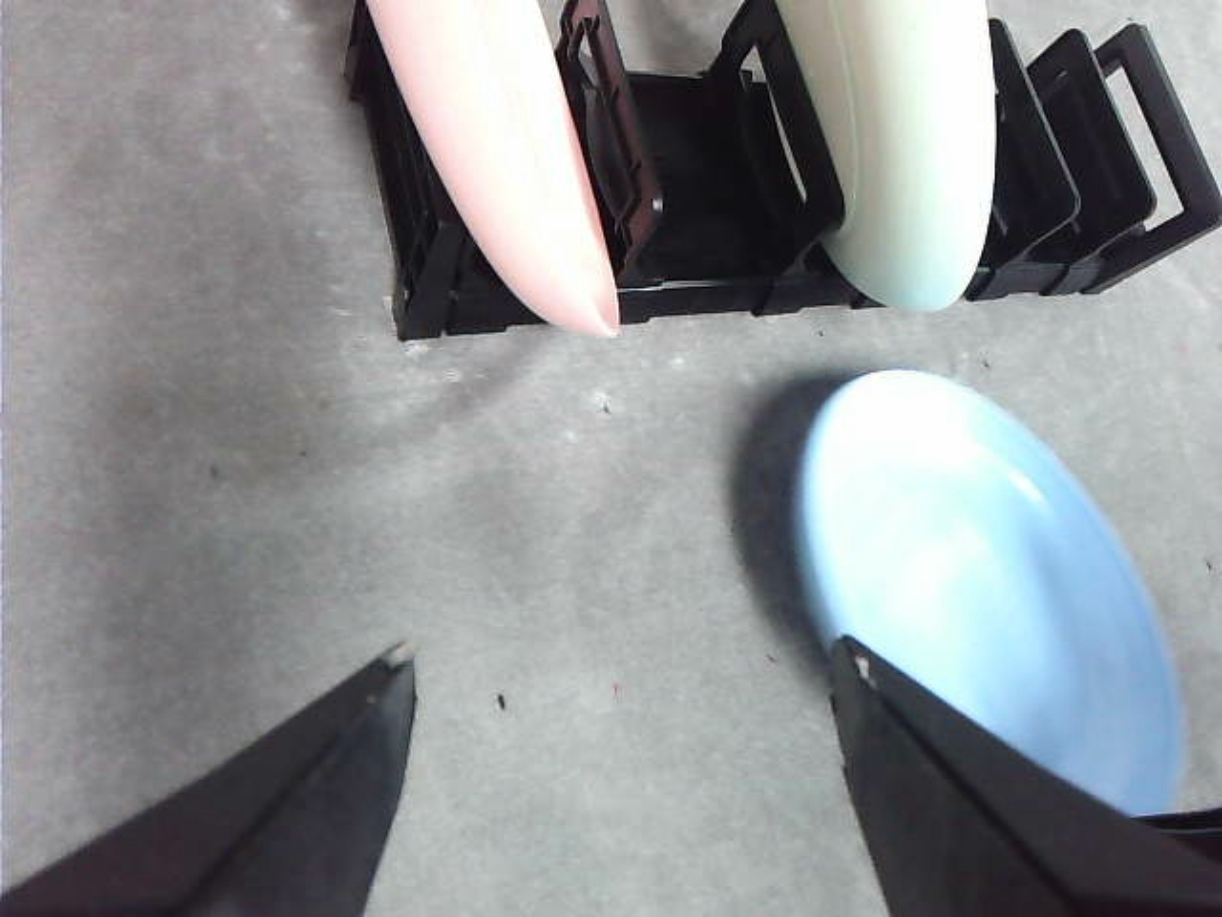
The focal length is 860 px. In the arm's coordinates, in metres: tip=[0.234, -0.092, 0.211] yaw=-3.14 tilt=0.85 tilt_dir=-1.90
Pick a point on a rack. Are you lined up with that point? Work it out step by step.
Rack: at (686, 174)
Where the gripper would land, going straight down: (429, 778)
Gap right in the image ≈ 0.087 m
Gap up in the image ≈ 0.257 m
Image right, in the arm's axes = (cos(yaw), sin(yaw)) = (cos(-3.14), sin(-3.14)) = (-1.000, -0.002)
Image up, in the arm's axes = (-sin(yaw), cos(yaw)) = (0.002, -1.000)
Move = gap right × image right + gap up × image up = 0.087 × (-1.000, -0.002) + 0.257 × (0.002, -1.000) = (-0.086, -0.257) m
Goal = tip + move = (0.234, -0.092) + (-0.086, -0.257) = (0.148, -0.349) m
Length of the move = √((-0.086)² + (-0.257)²) = 0.271 m
Lined up (within 0.02 m)? 0.271 ≥ 0.02, so no
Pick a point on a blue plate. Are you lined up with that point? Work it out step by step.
Blue plate: at (972, 574)
Where the gripper would land, going straight down: (429, 778)
Gap right in the image ≈ 0.238 m
Gap up in the image ≈ 0.094 m
Image right, in the arm's axes = (cos(yaw), sin(yaw)) = (cos(-3.14), sin(-3.14)) = (-1.000, -0.002)
Image up, in the arm's axes = (-sin(yaw), cos(yaw)) = (0.002, -1.000)
Move = gap right × image right + gap up × image up = 0.238 × (-1.000, -0.002) + 0.094 × (0.002, -1.000) = (-0.238, -0.094) m
Goal = tip + move = (0.234, -0.092) + (-0.238, -0.094) = (-0.004, -0.186) m
Length of the move = √((-0.238)² + (-0.094)²) = 0.256 m
Lined up (within 0.02 m)? 0.256 ≥ 0.02, so no
